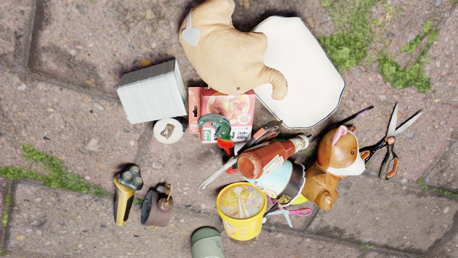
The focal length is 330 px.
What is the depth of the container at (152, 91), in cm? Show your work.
Edges: (121, 103), (184, 85)
Physical size across the view ≈ 12.5 cm
Apparent size = √((184 − 121)² + (103 − 85)²) = 66 px
Distance from the camera = focal length × physical size ÷ apparent size = 330 × 12.5 ÷ 66 = 62.5 cm
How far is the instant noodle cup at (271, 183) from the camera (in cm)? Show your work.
Edges: (245, 178), (284, 206)
Physical size across the view ≈ 11.2 cm
Apparent size = √((284 − 245)² + (206 − 178)²) = 48 px
Distance from the camera = focal length × physical size ÷ apparent size = 330 × 11.2 ÷ 48 = 77.0 cm
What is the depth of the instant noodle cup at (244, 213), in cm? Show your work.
Edges: (241, 181), (241, 244)
Physical size across the view ≈ 15.3 cm
Apparent size = 244 − 181 = 63 px
Distance from the camera = focal length × physical size ÷ apparent size = 330 × 15.3 ÷ 63 = 80.1 cm
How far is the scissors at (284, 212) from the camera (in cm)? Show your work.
Edges: (266, 213), (311, 213)
Physical size across the view ≈ 11.6 cm
Apparent size = 311 − 266 = 45 px
Distance from the camera = focal length × physical size ÷ apparent size = 330 × 11.6 ÷ 45 = 85.1 cm
